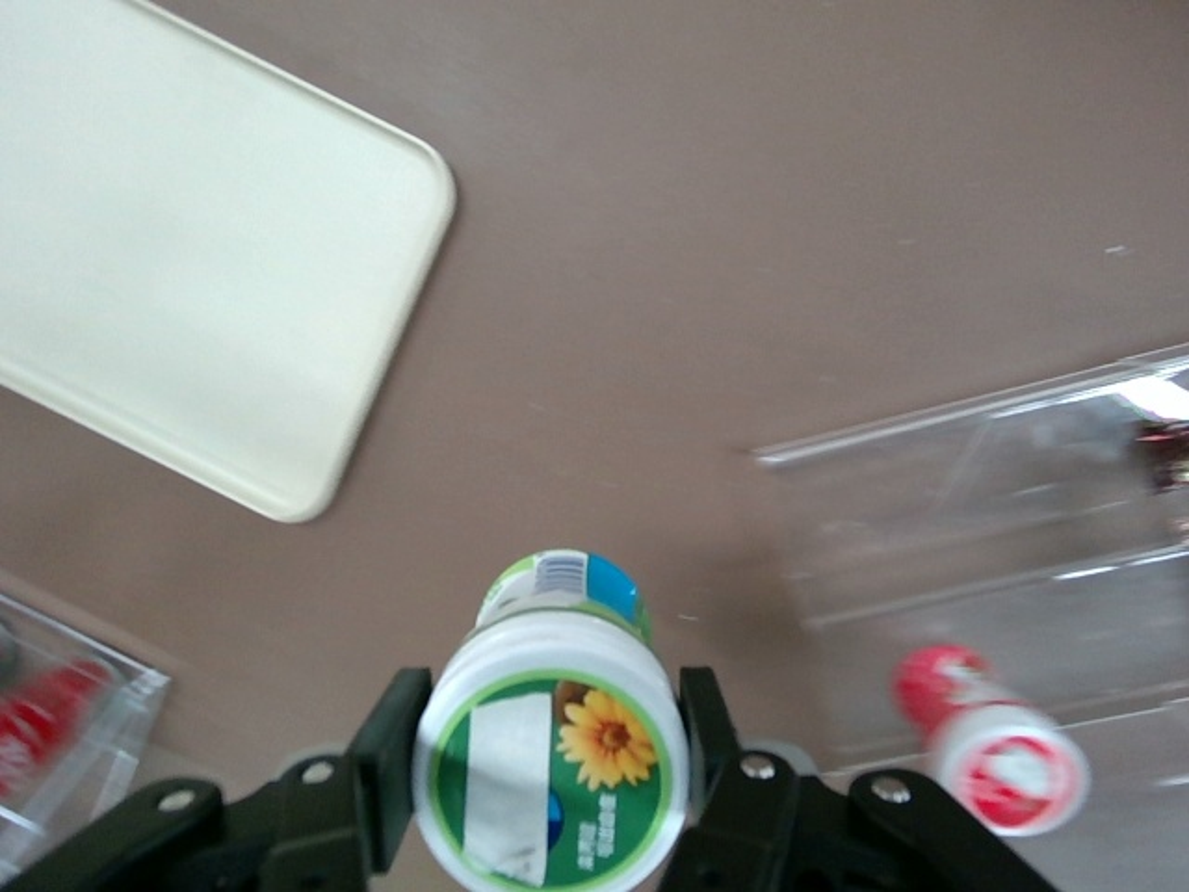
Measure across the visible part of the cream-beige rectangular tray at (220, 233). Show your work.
True size: about 27.3 cm
Opposite edges: (80, 423), (259, 62)
Size in pixels = sqrt((259 - 80)^2 + (423 - 62)^2) = 403 px
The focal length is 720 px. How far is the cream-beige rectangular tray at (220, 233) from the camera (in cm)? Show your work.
Depth = focal length * true size / size in pixels = 720 * 27.3 / 403 = 48.8 cm
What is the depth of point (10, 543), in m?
0.51
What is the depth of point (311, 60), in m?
0.44
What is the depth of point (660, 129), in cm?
43.5
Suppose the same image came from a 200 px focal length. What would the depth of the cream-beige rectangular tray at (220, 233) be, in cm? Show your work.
Depth = focal length * true size / size in pixels = 200 * 27.3 / 403 = 13.5 cm
